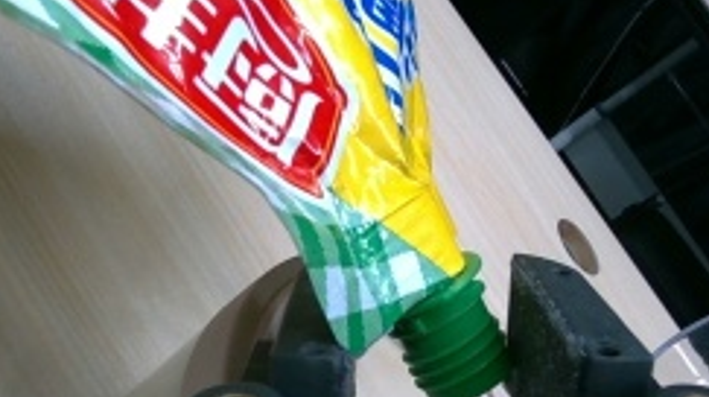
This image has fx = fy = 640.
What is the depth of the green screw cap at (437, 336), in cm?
9.5
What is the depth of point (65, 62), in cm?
24.0
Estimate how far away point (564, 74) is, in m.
1.89
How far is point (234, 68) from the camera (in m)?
0.07
